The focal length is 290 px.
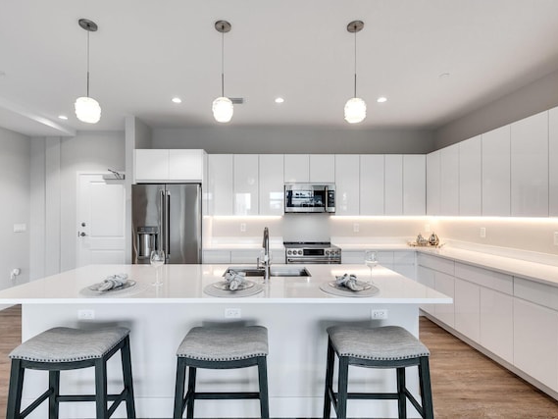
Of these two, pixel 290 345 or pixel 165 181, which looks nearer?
pixel 290 345

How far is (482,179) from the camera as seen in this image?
3.28m

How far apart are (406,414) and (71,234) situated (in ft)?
16.4

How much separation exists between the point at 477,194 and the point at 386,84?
1.61 meters

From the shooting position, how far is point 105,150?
4566 mm

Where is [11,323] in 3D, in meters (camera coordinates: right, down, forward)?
(-3.38, 1.43, 3.49)

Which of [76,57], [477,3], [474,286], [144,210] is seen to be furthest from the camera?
[144,210]

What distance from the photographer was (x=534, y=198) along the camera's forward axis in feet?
8.75

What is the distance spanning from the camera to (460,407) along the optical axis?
2.17m

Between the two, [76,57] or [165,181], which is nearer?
[76,57]

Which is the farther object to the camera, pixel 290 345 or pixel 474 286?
pixel 474 286

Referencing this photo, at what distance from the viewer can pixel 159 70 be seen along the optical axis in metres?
2.63

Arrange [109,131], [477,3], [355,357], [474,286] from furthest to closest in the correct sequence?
[109,131] → [474,286] → [477,3] → [355,357]

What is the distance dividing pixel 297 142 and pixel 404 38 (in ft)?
8.23

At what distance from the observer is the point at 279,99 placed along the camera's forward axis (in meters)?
3.40

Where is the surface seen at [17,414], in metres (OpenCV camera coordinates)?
(-1.33, 1.04, 1.41)

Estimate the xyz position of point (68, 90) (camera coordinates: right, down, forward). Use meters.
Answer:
(-2.28, -1.28, 3.03)

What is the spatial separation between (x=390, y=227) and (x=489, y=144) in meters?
1.84

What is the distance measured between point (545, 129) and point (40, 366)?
3.90m

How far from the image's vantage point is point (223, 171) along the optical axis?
167 inches

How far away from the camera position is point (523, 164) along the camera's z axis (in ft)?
9.10

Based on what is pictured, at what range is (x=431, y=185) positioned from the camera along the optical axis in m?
4.27

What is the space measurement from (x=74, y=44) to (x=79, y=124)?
2.42 m
